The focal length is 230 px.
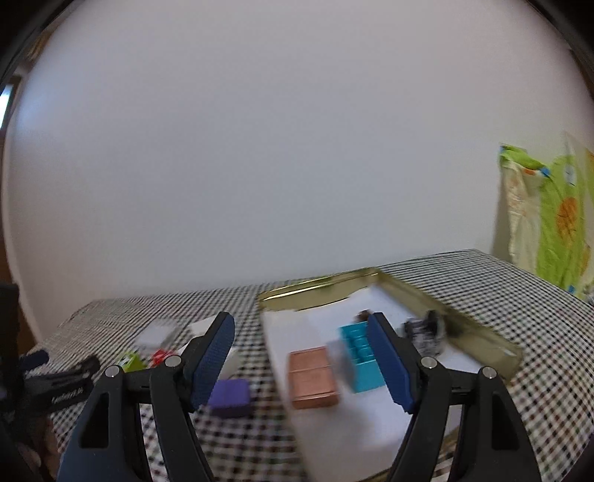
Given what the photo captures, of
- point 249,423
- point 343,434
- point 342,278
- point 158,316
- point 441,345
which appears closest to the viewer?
point 343,434

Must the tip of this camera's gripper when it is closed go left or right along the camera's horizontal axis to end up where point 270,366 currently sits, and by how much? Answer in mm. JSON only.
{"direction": "left", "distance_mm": 36}

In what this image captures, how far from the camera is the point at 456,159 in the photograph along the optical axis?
0.434 metres

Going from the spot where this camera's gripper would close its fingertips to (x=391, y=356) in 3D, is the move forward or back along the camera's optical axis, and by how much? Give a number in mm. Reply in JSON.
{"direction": "back", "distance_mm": 49}

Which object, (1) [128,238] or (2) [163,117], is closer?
(2) [163,117]

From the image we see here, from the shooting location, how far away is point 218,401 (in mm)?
172

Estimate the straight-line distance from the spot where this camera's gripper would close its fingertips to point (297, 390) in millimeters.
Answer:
98

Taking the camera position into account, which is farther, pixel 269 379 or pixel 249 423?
pixel 269 379

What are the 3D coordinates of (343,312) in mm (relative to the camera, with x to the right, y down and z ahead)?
(64, 88, 324)

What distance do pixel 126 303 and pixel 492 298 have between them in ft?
2.667

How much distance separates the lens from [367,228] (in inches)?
18.89

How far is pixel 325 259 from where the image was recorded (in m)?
0.497

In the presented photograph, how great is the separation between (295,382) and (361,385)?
6.1cm

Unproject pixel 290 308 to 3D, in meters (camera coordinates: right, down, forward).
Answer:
(-0.014, 0.082, 0.330)

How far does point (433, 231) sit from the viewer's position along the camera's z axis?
487 mm

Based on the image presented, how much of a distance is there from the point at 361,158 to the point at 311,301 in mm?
305

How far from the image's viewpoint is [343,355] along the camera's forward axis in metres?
0.239

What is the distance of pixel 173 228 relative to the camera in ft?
1.531

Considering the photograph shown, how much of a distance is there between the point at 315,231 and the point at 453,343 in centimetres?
34.2

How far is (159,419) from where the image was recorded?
0.042 meters

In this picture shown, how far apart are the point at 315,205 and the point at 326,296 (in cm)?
20.0

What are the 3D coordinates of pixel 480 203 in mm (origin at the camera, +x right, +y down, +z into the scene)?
(490, -134, 468)

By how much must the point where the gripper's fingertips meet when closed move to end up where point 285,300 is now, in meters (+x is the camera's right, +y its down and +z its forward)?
(-0.021, 0.033, 0.198)

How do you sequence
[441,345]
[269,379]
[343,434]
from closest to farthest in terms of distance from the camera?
[343,434] < [441,345] < [269,379]

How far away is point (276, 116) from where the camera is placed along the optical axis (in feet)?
1.322

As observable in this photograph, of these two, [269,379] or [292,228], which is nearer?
[269,379]

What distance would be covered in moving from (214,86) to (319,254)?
0.441 metres
